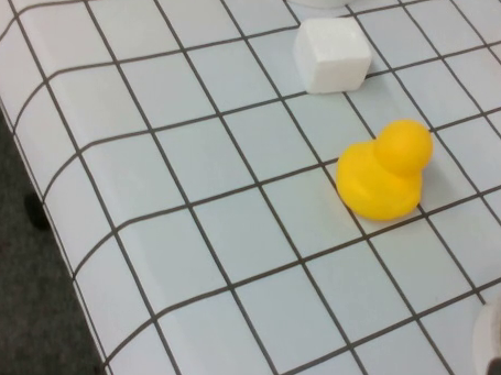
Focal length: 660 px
[request] Is the rubber duck at (385,175) small enough across to fit a 0.02 m opening? (yes/no)
[reply] no
[request] What's the distance from my viewpoint to the rubber duck at (385,175)? Use meters.
[reply] 0.354
